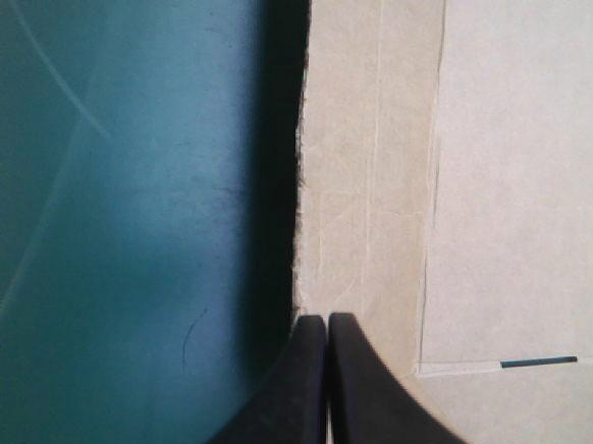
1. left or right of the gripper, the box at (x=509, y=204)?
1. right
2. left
1
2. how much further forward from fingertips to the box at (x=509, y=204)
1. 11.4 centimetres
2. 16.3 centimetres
2
